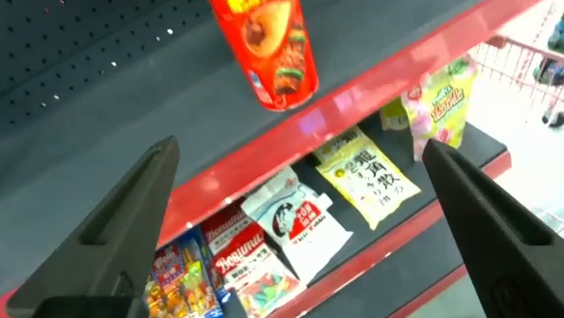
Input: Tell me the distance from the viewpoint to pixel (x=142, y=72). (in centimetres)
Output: 47.2
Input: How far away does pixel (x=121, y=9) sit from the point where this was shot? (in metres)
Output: 0.454
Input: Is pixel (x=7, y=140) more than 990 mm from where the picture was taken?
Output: no
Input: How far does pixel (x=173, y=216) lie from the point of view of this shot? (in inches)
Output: 11.8
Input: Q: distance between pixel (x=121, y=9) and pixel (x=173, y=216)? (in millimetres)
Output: 335
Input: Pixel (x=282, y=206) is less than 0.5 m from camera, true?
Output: no
